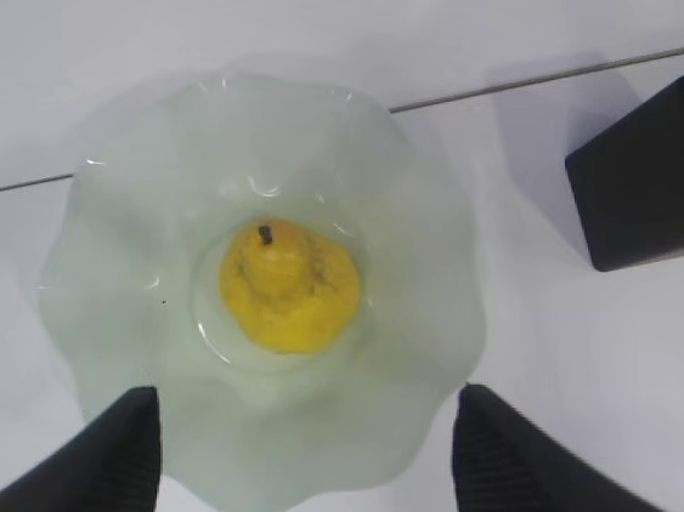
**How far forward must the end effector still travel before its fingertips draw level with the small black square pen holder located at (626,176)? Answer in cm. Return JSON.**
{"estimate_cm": 20.8}

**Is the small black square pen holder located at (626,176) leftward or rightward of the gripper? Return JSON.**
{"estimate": "right"}

